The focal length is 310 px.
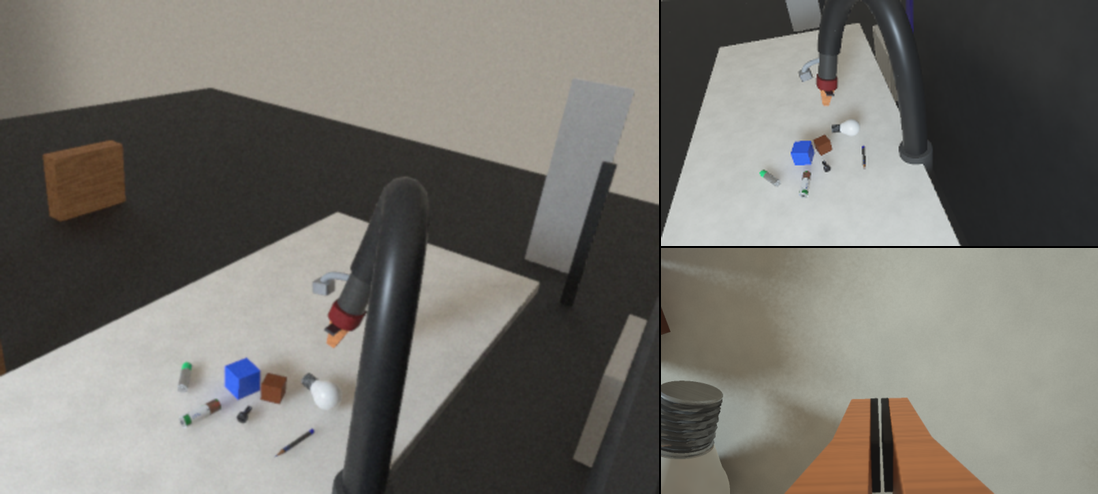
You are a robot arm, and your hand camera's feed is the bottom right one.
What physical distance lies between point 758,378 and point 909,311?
0.08 m

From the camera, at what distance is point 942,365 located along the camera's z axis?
147 mm

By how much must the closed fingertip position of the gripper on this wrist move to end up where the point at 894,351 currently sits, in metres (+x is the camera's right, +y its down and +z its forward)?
(0.007, -0.026, 0.048)

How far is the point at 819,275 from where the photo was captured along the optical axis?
145 mm

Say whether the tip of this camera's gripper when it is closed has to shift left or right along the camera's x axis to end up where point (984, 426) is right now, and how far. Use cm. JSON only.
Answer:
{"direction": "right", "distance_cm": 5.1}

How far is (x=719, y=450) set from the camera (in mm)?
165

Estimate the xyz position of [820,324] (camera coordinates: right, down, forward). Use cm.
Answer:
(-2.9, -2.3, 14.9)

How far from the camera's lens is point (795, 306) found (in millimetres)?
149

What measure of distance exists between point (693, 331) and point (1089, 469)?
208mm

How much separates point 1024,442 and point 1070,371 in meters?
0.04

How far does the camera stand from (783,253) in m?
0.14

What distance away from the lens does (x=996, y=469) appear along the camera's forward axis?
0.15m

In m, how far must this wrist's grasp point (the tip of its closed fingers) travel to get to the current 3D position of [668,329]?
0.13

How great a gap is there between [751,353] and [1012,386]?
0.13 m

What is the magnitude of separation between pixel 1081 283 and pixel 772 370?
15.0 centimetres

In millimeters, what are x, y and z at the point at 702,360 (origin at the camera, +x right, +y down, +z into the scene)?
(-91, -5, 158)

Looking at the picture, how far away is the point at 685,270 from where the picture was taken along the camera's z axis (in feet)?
0.49

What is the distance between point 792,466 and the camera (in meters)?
0.16

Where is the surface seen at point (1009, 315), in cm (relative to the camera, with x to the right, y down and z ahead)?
(6.0, -2.5, 14.0)

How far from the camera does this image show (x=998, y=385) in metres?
0.15

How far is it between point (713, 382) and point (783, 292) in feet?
0.20
